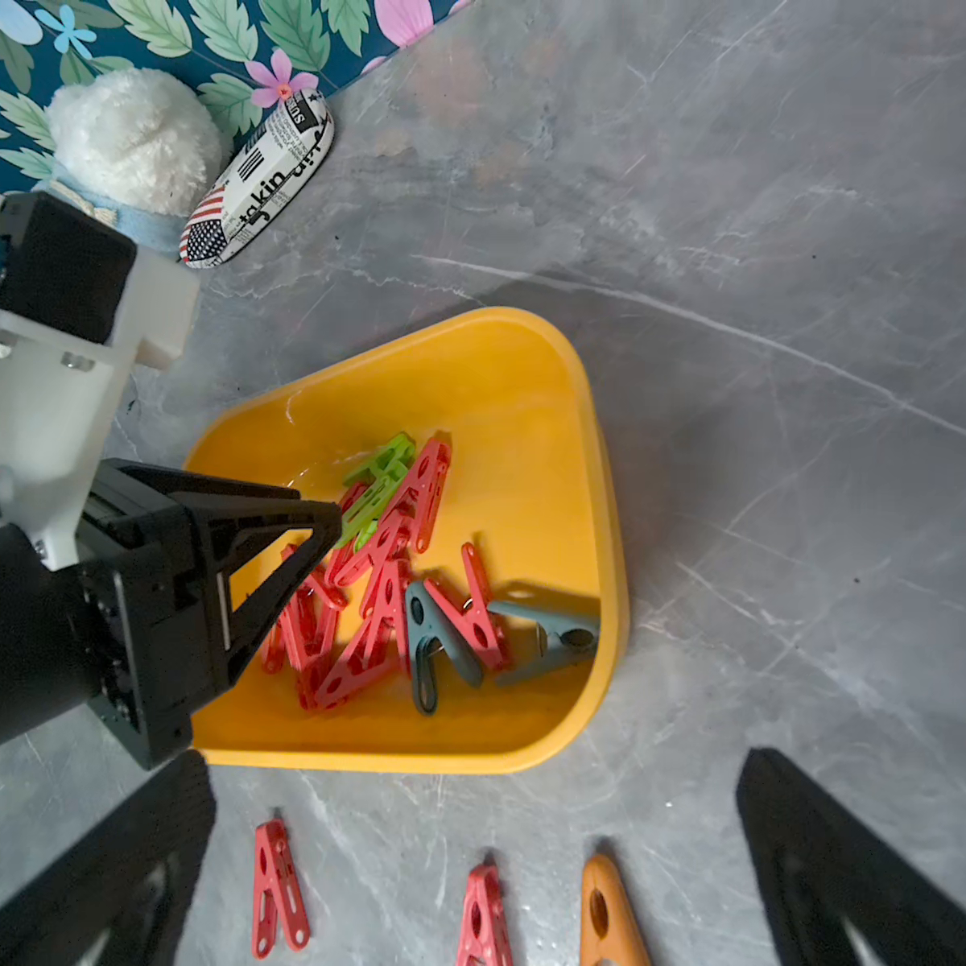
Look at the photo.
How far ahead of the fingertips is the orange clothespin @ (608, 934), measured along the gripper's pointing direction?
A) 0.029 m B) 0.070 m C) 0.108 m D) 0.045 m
D) 0.045 m
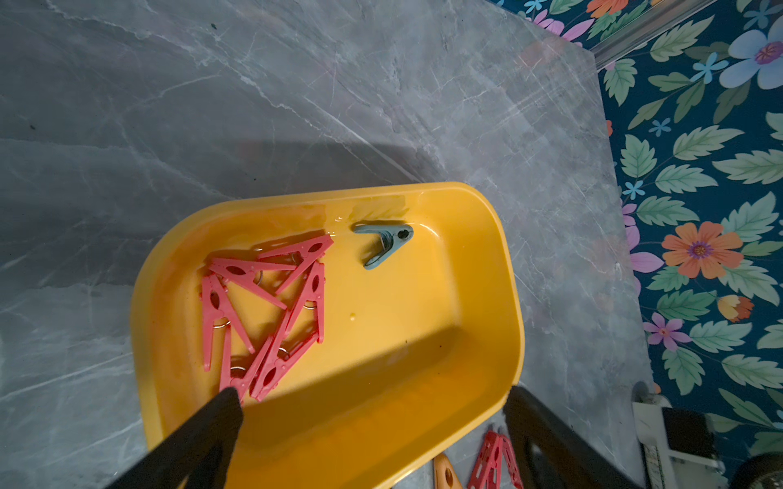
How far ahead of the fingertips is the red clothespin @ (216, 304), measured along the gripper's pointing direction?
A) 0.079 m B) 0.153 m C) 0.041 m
A) 0.079 m
